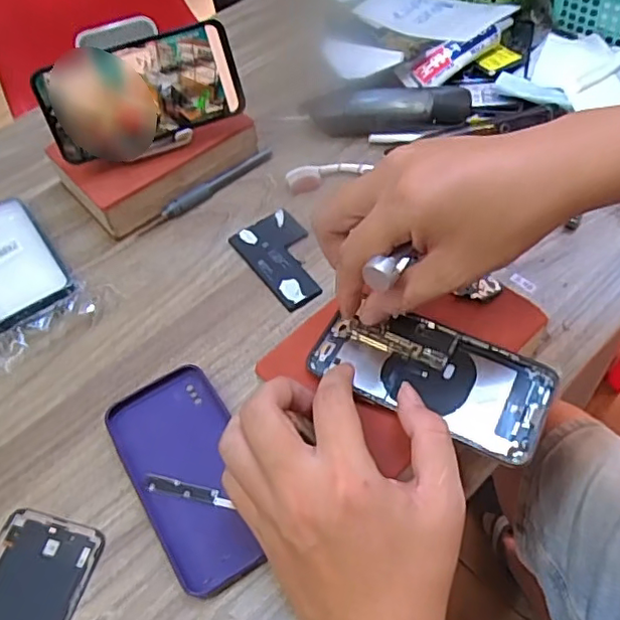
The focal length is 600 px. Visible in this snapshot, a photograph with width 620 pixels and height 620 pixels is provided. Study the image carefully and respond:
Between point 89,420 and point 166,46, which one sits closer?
point 89,420

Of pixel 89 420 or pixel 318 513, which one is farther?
pixel 89 420

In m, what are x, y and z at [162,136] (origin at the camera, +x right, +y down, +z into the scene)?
(-0.125, -0.148, 0.509)

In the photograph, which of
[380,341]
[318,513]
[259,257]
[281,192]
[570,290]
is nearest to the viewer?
[318,513]

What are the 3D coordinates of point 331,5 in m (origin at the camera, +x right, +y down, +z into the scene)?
(0.026, -0.369, 0.725)

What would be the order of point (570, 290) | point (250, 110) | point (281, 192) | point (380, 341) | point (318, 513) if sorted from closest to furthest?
point (318, 513)
point (380, 341)
point (570, 290)
point (281, 192)
point (250, 110)

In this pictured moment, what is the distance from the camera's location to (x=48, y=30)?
1111 mm

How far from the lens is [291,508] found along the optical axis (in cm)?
29.0

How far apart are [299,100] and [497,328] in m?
0.345

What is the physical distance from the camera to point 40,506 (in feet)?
1.246

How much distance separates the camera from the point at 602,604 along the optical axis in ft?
1.635

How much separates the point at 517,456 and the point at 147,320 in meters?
0.286

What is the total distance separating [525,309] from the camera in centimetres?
39.2

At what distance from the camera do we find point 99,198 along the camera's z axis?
499 millimetres

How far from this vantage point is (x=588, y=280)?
44.8 centimetres

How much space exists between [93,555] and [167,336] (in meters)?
0.160

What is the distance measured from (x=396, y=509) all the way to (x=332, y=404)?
59 millimetres

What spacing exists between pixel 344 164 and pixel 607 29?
309 mm

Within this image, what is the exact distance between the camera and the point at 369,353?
38.1 cm

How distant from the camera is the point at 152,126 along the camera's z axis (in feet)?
1.642

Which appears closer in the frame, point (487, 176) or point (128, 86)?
point (487, 176)

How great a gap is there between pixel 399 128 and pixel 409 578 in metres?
0.399

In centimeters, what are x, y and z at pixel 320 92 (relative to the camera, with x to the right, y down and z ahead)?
(1.1, -22.3, 61.2)
